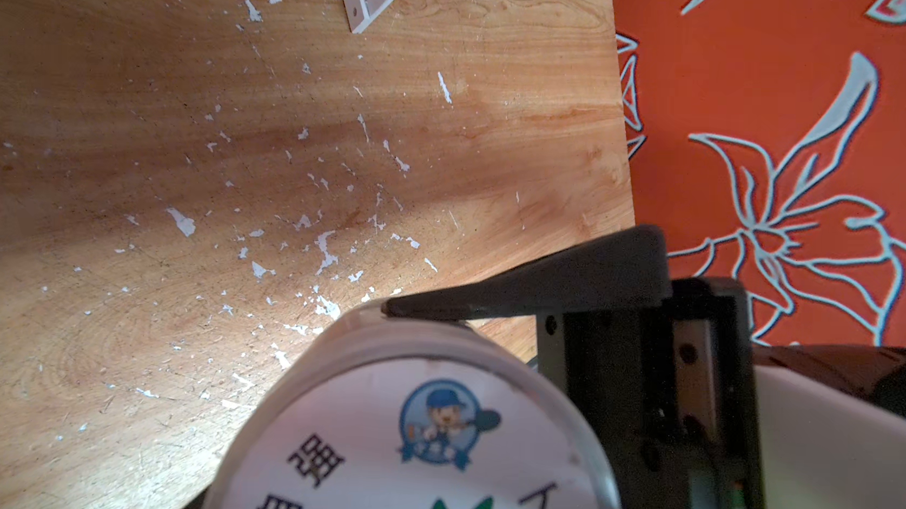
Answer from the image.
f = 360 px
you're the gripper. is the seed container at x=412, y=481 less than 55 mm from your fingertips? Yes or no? Yes
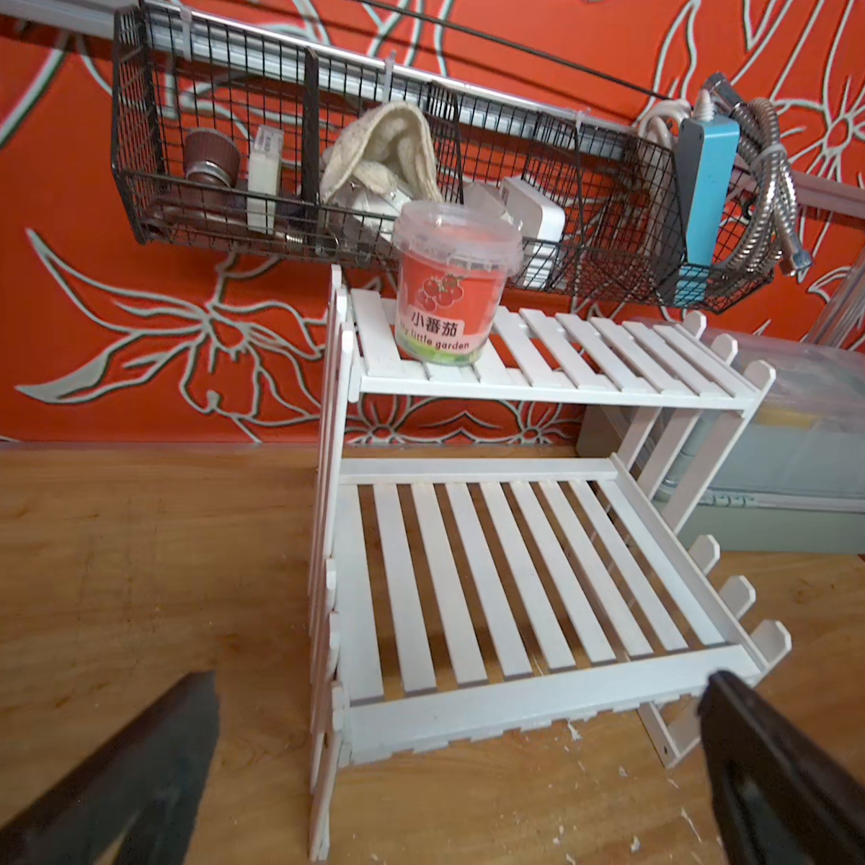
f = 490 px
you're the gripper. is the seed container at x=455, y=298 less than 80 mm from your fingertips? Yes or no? No
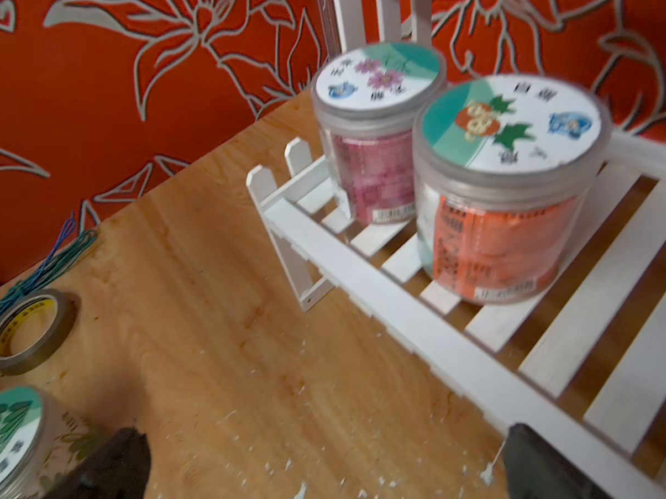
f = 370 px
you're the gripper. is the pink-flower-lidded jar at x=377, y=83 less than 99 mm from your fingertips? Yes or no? No
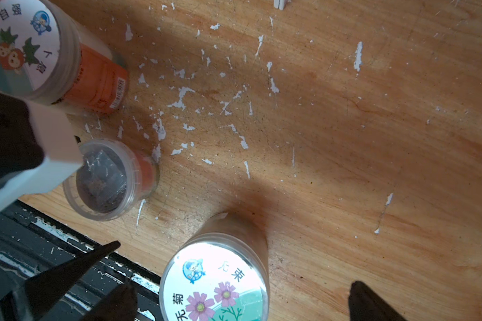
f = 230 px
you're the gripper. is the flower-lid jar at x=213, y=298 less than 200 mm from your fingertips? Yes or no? Yes
